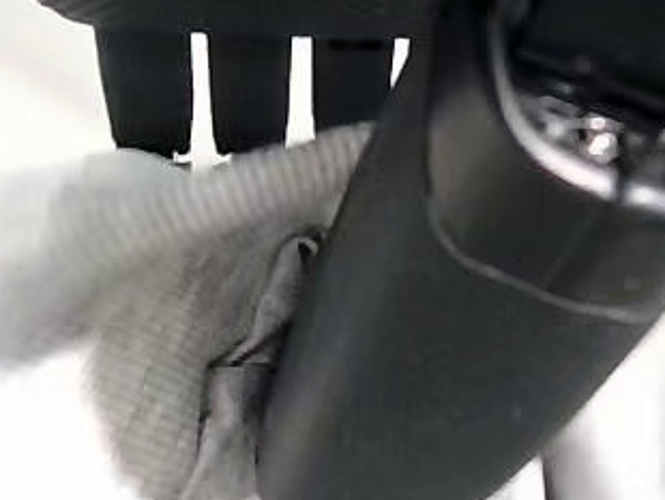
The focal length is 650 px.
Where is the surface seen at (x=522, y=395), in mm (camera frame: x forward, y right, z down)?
(72, 21, 16)

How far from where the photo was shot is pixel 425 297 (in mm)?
67

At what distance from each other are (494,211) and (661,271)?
0.052 feet

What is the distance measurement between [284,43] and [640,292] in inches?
2.49

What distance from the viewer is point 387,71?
0.337 ft

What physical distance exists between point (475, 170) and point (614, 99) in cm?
1.4

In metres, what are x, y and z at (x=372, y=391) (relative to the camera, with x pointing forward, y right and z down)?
(0.075, 0.005, 0.016)

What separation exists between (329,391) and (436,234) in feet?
0.09

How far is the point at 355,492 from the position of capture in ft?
0.28

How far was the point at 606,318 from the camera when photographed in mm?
63

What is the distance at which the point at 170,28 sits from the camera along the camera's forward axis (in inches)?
2.95

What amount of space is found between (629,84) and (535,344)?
2.6 centimetres

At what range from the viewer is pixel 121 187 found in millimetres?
90

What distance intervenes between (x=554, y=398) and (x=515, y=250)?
0.072 ft

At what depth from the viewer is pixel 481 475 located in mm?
80

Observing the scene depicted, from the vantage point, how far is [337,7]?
66mm

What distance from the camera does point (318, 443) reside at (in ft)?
0.26

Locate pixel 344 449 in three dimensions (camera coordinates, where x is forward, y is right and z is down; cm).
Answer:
(8.0, 0.1, 2.5)
